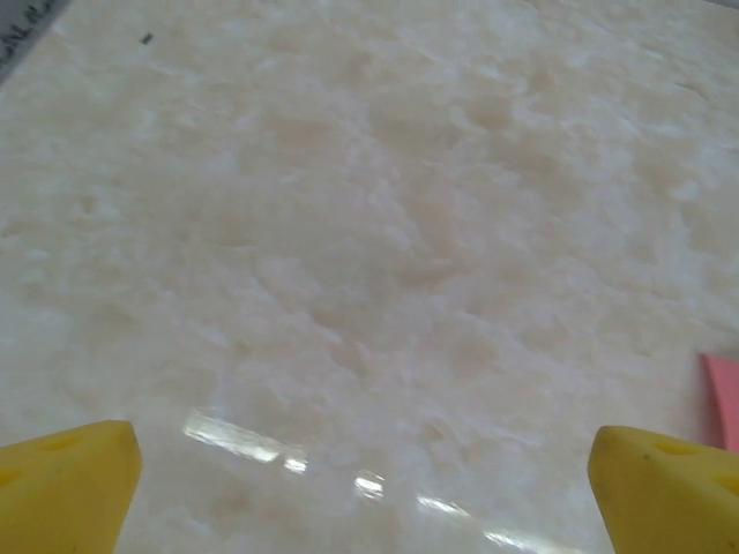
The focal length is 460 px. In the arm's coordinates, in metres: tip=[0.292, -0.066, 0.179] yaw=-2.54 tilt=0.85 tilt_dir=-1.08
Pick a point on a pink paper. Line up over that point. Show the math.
Pink paper: pixel (723, 399)
Going straight down, the gripper lands at: (324, 458)
Offset right in the image ≈ 0.242 m
Offset up in the image ≈ 0.035 m
Image right, in the arm's axes = (cos(yaw), sin(yaw)) = (cos(-2.54), sin(-2.54)) = (-0.824, -0.566)
Image up, in the arm's axes = (-sin(yaw), cos(yaw)) = (0.566, -0.824)
Move = offset right × image right + offset up × image up = 0.242 × (-0.824, -0.566) + 0.035 × (0.566, -0.824) = (-0.180, -0.166) m
Goal = tip + move = (0.292, -0.066) + (-0.180, -0.166) = (0.112, -0.232) m
Distance to move = √((-0.180)² + (-0.166)²) = 0.245 m
Lined up before the move (within 0.02 m)? 0.245 ≥ 0.02, so no
